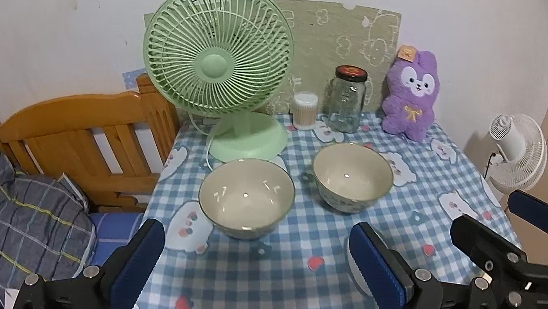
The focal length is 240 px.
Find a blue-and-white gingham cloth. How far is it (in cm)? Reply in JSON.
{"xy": [206, 300], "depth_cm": 25.6}
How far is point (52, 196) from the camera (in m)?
0.598
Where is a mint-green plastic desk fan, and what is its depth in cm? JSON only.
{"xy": [219, 46], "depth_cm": 27.9}
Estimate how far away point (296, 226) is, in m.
0.341
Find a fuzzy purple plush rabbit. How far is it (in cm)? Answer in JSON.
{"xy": [412, 82], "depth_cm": 44.4}
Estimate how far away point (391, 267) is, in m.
0.070
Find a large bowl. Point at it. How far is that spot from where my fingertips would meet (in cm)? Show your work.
Where the fingertips would meet: pixel (255, 216), depth ≈ 13.1 cm
Large bowl: pixel (247, 196), depth ≈ 35.6 cm
Ahead = object depth - fingertip depth = 35.6 - 13.1 = 22.5 cm
Right of the fingertips ≈ -1.2 cm
Down from the fingertips ≈ 2.8 cm
Total distance = √(ahead² + right² + down²) = √(22.5² + (-1.2)² + 2.8²) = 22.7 cm
